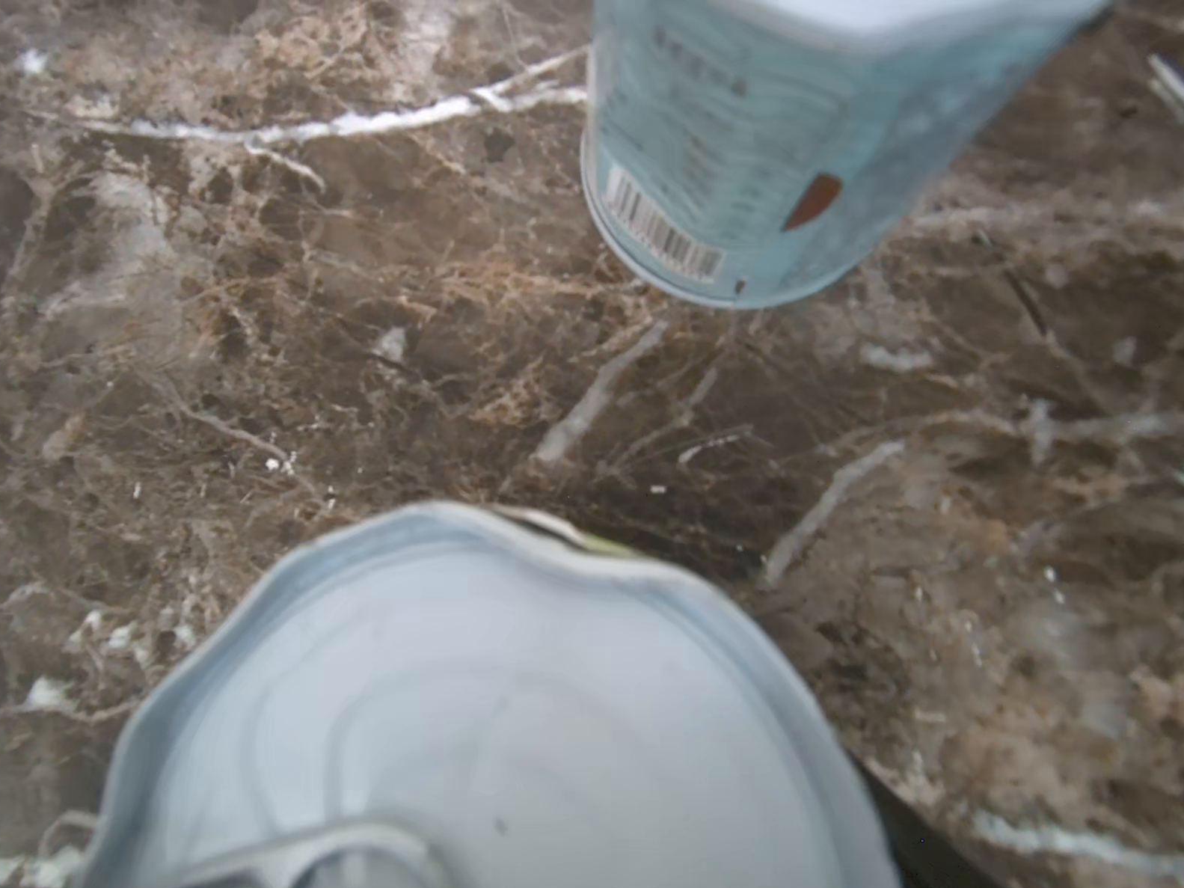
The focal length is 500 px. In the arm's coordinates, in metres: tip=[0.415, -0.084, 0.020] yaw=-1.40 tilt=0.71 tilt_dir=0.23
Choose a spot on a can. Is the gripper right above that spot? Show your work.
Can: at (775, 126)
Going straight down, the gripper lands at: (531, 726)
Gap right in the picture ≈ 0.038 m
Gap up in the picture ≈ 0.085 m
Picture right, in the arm's axes = (cos(yaw), sin(yaw)) = (cos(-1.40), sin(-1.40)) = (0.170, -0.985)
Picture up, in the arm's axes = (-sin(yaw), cos(yaw)) = (0.985, 0.170)
Move = gap right × picture right + gap up × picture up = 0.038 × (0.170, -0.985) + 0.085 × (0.985, 0.170) = (0.090, -0.023) m
Target = tip + move = (0.415, -0.084) + (0.090, -0.023) = (0.505, -0.107) m
Distance to move = √(0.090² + (-0.023)²) = 0.093 m
Lined up (within 0.02 m)? 0.093 ≥ 0.02, so no
